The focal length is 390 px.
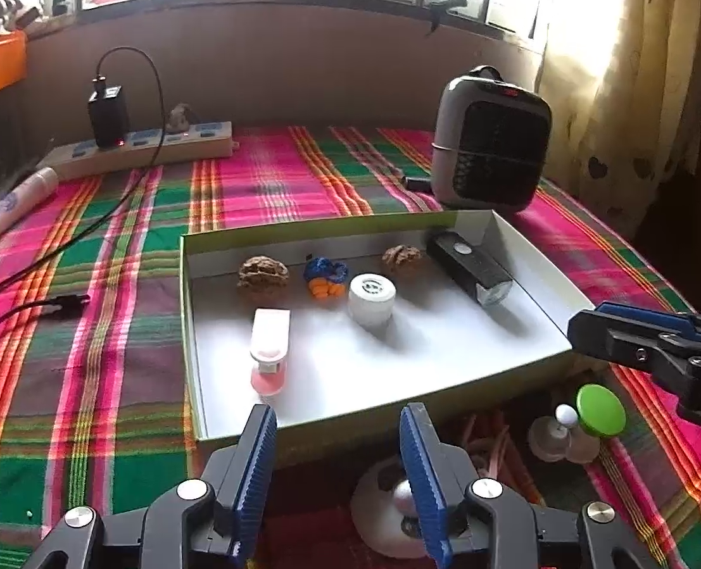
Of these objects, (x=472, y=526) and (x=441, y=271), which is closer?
(x=472, y=526)

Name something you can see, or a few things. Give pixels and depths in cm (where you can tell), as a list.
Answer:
- shallow white tray [195, 366]
- pink clip [270, 353]: 17.2 cm
- power strip [148, 144]: 39.3 cm
- white cylinder [371, 298]: 22.2 cm
- grey heater [493, 138]: 32.8 cm
- silver ball [403, 493]

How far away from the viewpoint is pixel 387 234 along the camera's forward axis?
0.281 meters

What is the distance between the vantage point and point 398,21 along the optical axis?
54.4cm

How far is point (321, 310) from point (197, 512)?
0.568ft

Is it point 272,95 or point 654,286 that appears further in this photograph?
point 272,95

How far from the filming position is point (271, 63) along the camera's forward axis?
52.5 cm

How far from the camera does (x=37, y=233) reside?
275 mm

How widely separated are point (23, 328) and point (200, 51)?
1.552 feet

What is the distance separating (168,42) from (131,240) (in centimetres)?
38.2

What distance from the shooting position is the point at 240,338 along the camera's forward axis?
0.689 ft

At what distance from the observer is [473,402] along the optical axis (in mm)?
174

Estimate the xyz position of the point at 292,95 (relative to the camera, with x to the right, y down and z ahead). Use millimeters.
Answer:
(-88, -301, 565)

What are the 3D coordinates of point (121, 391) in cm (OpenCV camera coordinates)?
(-11.8, 5.4, 17.2)

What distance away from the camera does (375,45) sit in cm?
55.7

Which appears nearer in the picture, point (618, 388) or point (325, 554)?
point (325, 554)

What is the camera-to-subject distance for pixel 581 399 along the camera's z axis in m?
0.169

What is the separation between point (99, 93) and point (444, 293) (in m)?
0.429
